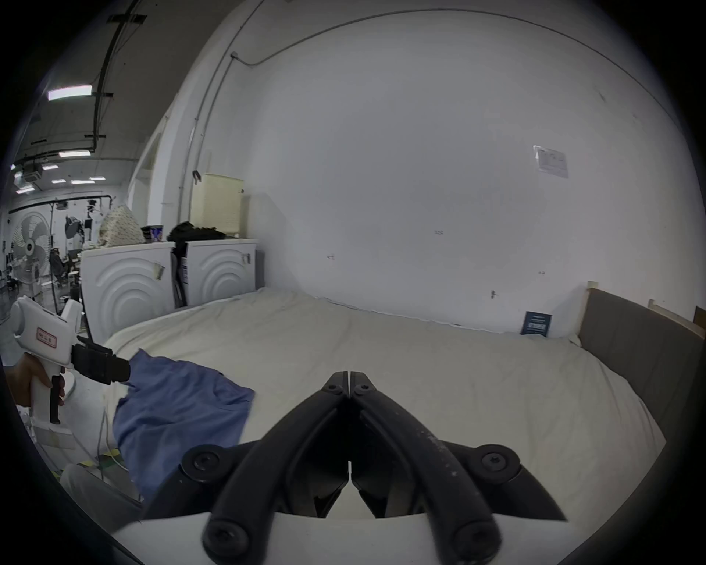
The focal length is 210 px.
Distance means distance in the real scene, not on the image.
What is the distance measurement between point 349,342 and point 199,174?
5.206 feet

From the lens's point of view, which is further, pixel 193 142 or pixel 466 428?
pixel 193 142

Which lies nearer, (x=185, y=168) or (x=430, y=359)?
(x=430, y=359)

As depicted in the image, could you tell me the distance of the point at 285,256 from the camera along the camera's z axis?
1495 millimetres

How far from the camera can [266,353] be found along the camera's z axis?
59.3 cm

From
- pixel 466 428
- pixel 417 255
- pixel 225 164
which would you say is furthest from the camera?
pixel 225 164

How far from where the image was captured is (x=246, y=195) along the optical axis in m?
1.613

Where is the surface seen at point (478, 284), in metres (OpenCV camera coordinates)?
(0.664, 0.008, 0.977)

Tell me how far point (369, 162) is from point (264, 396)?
125.5 cm

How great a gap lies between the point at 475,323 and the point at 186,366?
50.05 inches

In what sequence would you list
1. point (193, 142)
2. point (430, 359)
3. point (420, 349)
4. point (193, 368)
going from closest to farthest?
1. point (193, 368)
2. point (430, 359)
3. point (420, 349)
4. point (193, 142)

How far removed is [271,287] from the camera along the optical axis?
1605mm

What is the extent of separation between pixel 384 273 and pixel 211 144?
7.139 feet

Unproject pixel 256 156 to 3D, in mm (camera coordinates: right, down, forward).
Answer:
(-858, -1124, 1510)

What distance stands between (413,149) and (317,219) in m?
0.749

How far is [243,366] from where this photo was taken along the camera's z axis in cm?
50.8

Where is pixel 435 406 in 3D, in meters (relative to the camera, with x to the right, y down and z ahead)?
(0.196, 0.293, 0.417)

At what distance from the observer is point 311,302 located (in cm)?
115.9

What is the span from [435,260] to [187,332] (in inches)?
47.13

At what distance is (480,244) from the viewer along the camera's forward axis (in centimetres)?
94.6

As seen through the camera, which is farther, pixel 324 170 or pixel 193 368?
pixel 324 170

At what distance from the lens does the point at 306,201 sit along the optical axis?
4.425 feet

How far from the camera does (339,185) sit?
1.229 m
